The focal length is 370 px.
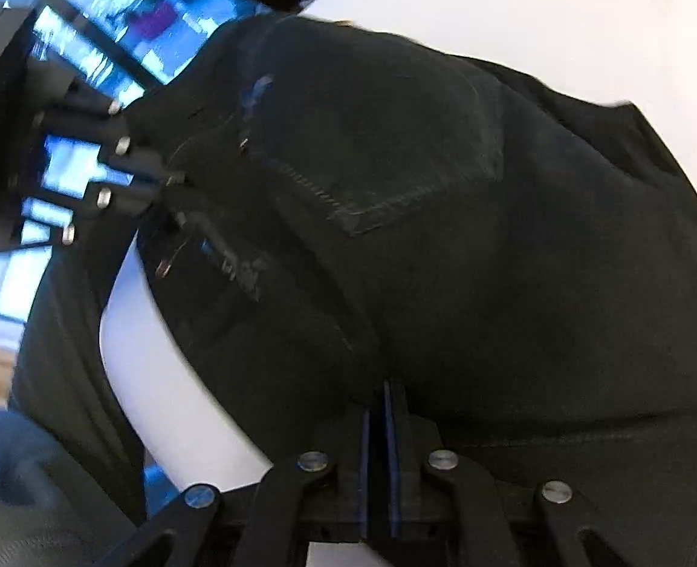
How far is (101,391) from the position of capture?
20.0 centimetres

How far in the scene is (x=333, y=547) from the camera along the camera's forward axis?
0.128m

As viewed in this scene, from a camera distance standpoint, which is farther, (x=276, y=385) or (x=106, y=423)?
(x=106, y=423)

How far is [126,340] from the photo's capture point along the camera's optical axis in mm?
201

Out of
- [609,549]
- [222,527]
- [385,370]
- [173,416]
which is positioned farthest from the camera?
[173,416]

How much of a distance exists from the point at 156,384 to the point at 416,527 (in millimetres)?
168

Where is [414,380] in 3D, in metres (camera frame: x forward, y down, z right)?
(0.133, 0.036, 0.024)

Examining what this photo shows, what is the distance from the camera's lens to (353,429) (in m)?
0.102

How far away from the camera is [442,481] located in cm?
7.5

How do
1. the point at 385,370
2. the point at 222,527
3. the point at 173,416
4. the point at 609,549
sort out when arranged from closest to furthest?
the point at 609,549 < the point at 222,527 < the point at 385,370 < the point at 173,416

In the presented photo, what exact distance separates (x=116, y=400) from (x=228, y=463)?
0.104 meters

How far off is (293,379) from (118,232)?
177mm

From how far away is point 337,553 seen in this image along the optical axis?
12.6 centimetres

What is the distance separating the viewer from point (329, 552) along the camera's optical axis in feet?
0.418

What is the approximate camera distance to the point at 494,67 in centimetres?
16.5

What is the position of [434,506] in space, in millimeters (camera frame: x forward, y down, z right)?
(71, 50, 19)

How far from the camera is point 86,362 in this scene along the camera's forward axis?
20.6 centimetres

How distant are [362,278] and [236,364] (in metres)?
0.069

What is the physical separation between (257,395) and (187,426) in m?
0.053

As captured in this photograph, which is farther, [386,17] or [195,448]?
[386,17]

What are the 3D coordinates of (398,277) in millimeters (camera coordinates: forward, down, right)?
(140, -2, 19)

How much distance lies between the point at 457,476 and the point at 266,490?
4.3 cm

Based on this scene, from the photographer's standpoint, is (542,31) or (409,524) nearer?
(409,524)
